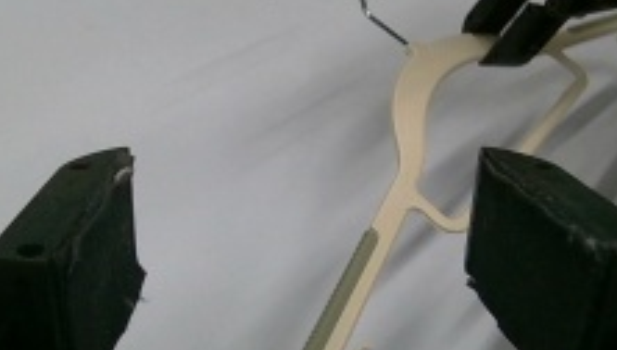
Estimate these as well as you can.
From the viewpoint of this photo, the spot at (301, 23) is 42cm away.
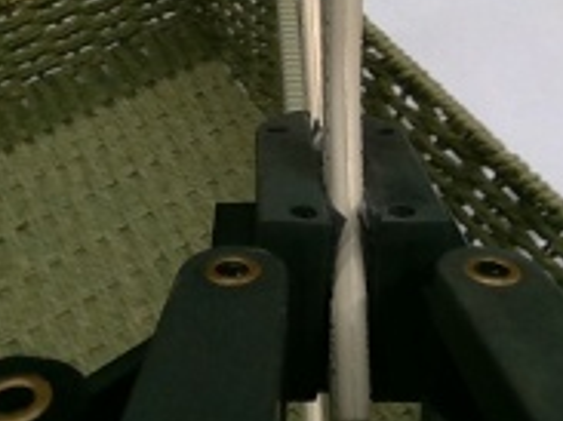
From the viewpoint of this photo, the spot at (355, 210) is 9cm away.
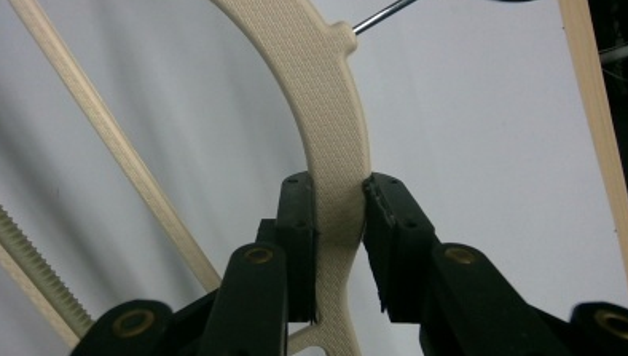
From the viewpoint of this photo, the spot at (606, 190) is 35cm away.
